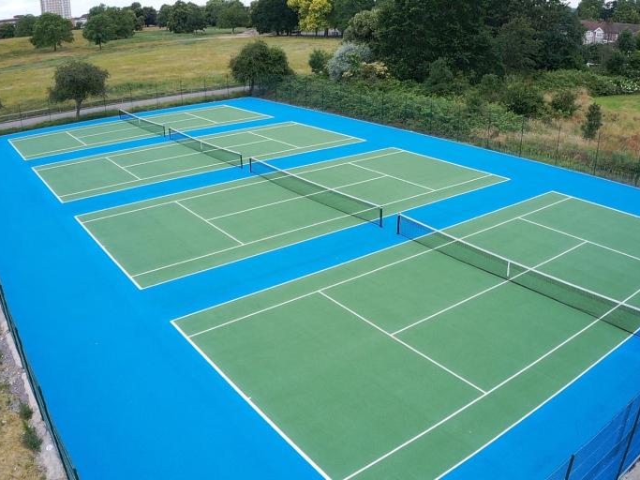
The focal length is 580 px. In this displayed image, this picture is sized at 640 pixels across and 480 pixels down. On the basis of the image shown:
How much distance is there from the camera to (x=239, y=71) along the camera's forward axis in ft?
151

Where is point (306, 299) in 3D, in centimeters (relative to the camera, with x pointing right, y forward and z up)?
(-36, 1572, -161)

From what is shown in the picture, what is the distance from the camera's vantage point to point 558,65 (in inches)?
2365

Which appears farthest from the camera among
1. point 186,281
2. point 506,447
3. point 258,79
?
point 258,79

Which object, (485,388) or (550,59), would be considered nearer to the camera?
(485,388)

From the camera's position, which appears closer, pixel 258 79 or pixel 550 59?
pixel 258 79

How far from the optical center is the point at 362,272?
17174 millimetres

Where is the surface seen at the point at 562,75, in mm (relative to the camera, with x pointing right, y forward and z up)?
(24022, 57119, 16276)

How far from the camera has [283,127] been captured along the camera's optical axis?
3647 cm

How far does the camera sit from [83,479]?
10.1 meters

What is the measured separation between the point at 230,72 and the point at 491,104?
31.4 metres

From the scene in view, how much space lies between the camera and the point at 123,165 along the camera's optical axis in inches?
1135

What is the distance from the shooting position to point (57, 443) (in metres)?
10.2

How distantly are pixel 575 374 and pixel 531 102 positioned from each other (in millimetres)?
30899

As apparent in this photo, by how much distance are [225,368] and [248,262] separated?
5376mm

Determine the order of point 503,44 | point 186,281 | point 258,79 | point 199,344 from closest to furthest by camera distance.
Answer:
point 199,344 → point 186,281 → point 258,79 → point 503,44

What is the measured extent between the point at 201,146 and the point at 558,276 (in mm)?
20605

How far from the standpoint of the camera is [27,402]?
12.2 meters

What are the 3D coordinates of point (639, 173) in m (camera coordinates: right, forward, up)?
(13.84, 24.96, 2.86)

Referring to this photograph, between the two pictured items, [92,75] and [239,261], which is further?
[92,75]

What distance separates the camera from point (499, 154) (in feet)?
96.9

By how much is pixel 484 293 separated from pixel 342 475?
7564 mm

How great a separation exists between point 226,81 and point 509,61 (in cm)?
2762
